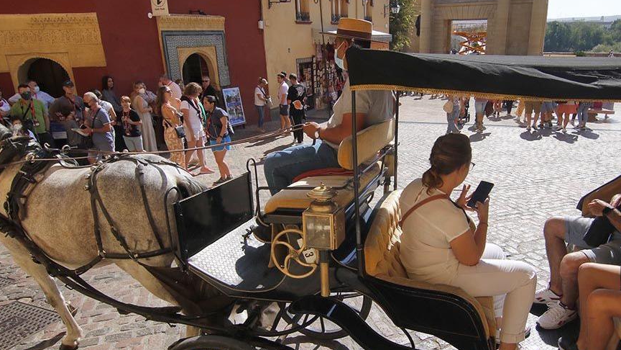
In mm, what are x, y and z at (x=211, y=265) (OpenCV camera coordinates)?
(-632, 587, 2857)

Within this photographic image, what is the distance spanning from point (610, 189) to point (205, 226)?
10.1 ft

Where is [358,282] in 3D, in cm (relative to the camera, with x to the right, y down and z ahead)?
(28, 61, 242)

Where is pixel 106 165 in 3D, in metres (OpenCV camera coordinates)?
(-1.43, -0.06, 3.19)

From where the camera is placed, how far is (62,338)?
4014 millimetres

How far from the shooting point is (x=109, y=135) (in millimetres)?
7772

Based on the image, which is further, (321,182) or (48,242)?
(48,242)

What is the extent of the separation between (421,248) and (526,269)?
2.02 feet

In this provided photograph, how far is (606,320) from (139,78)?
1086 cm

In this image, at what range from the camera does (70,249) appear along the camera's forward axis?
3337 millimetres

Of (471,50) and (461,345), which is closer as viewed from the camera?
(461,345)

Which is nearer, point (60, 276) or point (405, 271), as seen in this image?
point (405, 271)

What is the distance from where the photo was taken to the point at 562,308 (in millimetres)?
2572

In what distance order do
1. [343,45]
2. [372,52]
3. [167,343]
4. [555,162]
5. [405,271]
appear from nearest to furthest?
[372,52]
[405,271]
[343,45]
[167,343]
[555,162]

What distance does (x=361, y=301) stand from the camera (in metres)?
4.27

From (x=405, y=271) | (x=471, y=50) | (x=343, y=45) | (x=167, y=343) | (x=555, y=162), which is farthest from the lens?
(x=471, y=50)

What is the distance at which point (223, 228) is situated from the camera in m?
3.30

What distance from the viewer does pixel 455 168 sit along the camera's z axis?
2177 mm

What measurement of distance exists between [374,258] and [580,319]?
132cm

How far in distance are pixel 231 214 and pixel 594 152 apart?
9387mm

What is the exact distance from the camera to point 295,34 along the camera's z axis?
645 inches

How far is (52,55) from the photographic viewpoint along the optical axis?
9.96 m

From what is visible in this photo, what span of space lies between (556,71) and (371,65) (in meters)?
0.90
